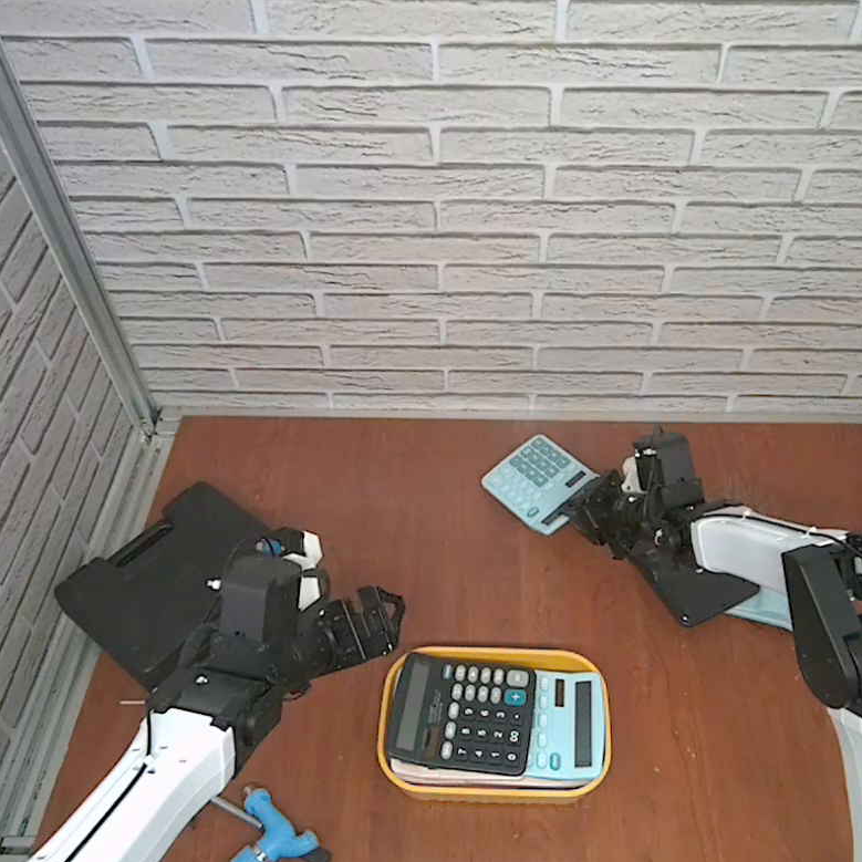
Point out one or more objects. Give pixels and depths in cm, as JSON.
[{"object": "large black case", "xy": [138, 599], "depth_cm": 96.5}]
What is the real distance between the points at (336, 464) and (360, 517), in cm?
10.8
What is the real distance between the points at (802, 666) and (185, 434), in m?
0.94
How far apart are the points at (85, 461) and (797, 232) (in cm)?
100.0
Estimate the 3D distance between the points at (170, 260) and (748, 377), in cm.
84.1
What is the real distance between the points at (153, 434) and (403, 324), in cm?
43.4
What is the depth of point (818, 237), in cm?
103.7
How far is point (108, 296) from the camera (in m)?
1.10
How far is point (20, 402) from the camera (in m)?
0.94
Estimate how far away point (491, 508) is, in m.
1.11
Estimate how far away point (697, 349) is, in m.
1.18
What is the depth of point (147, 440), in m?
1.25
